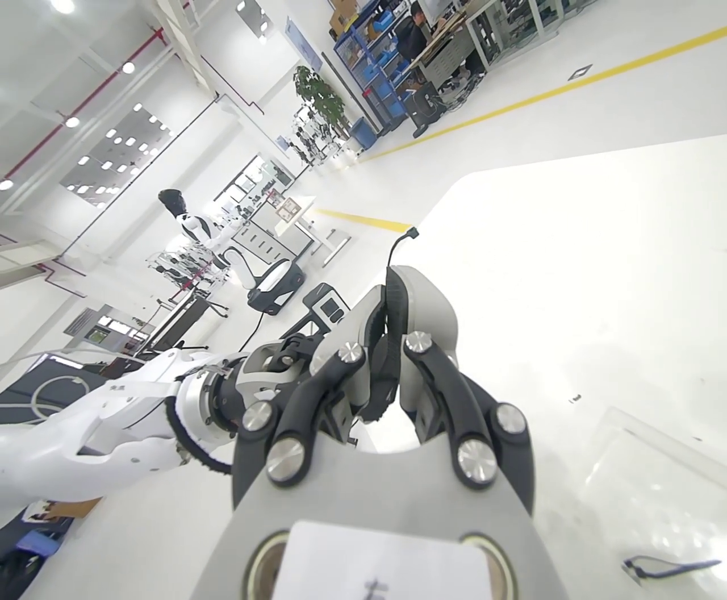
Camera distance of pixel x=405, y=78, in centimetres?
358.1
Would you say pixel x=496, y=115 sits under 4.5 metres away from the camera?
Yes
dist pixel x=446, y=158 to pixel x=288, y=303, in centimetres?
225.4
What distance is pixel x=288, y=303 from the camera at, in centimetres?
282.6
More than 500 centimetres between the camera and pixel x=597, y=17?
No
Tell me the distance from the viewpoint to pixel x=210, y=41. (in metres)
4.572
